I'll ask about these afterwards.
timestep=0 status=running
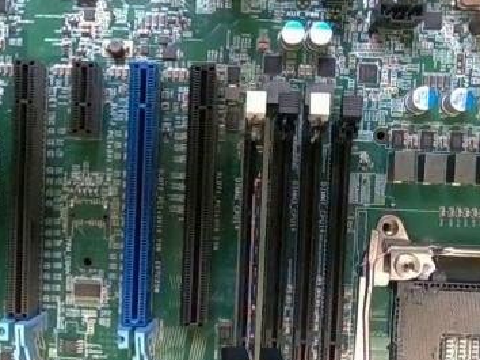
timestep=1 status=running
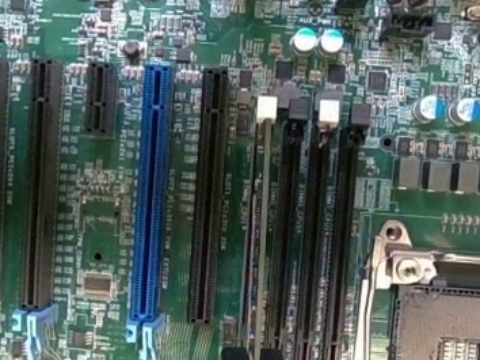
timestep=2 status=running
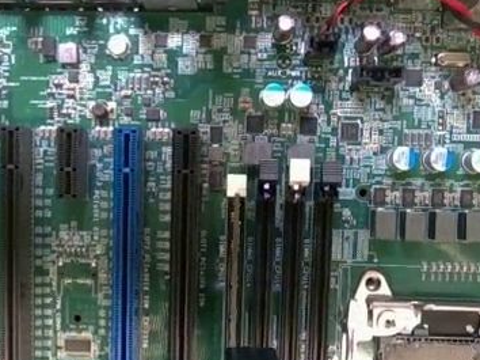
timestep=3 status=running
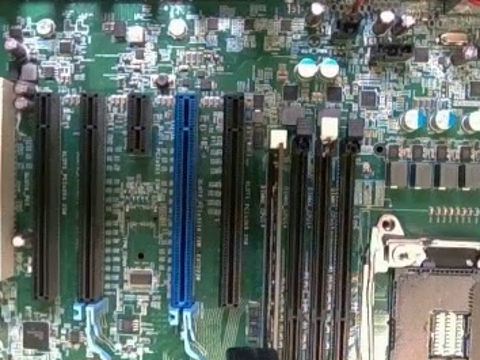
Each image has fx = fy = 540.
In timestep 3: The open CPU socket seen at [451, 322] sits 23.2 cm from the camera.
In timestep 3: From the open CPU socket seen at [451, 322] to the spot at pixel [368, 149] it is 8.3 cm.
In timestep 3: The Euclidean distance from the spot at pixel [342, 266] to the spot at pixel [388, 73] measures 8.5 cm.
